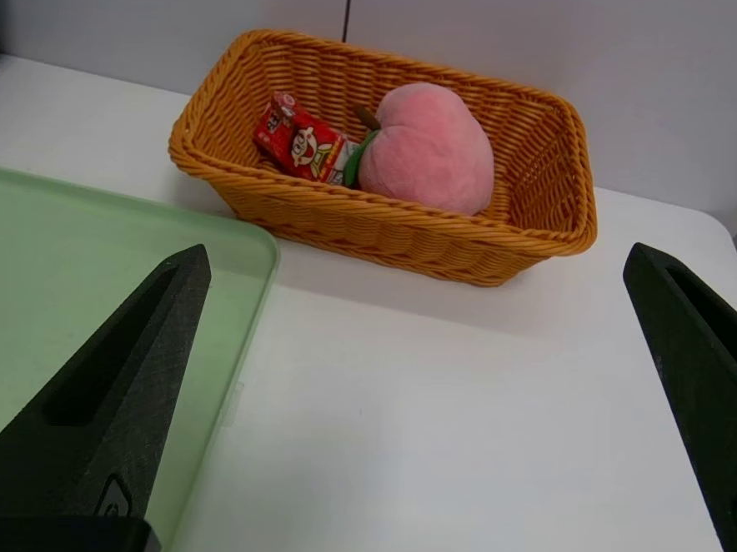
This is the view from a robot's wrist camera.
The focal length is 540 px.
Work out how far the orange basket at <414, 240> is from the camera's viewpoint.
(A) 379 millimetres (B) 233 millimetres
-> A
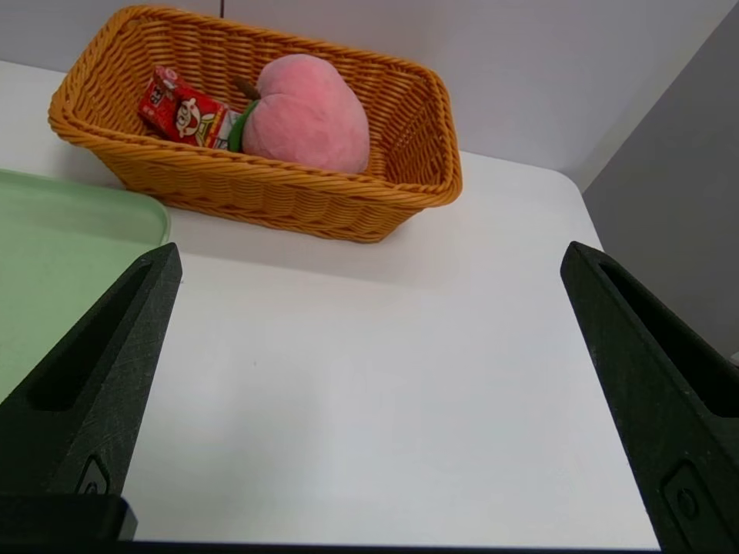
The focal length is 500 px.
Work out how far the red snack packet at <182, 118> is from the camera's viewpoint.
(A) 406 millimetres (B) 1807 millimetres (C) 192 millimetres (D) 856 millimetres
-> A
